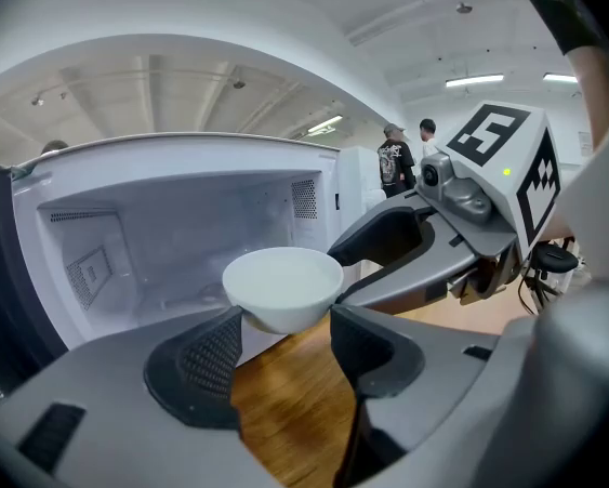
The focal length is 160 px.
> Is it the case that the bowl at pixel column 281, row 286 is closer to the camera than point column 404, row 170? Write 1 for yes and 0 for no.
1
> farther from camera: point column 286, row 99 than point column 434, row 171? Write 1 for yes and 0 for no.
1
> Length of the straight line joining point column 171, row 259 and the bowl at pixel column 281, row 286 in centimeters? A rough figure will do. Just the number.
34
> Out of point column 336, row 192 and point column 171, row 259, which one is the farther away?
point column 171, row 259
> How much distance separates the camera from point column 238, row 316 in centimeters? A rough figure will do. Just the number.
8
